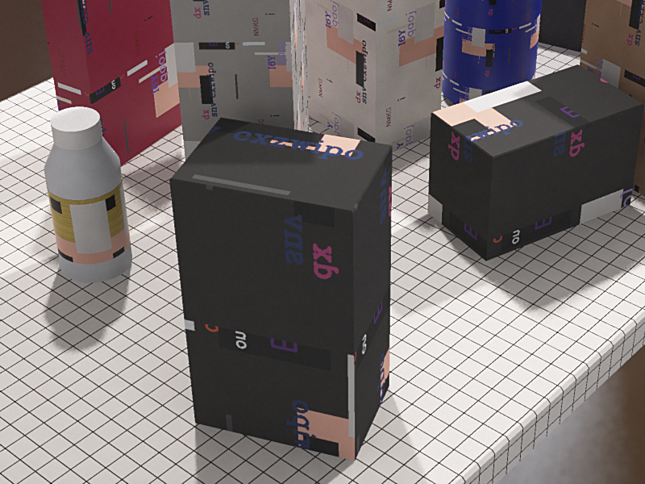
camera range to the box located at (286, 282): 25.4 inches
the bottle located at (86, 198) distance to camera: 31.5 inches
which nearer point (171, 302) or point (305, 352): point (305, 352)
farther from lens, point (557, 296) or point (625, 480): point (625, 480)
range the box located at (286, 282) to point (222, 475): 4.8 inches
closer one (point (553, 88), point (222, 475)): point (222, 475)
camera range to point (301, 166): 25.2 inches
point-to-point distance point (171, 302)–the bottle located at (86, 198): 3.3 inches
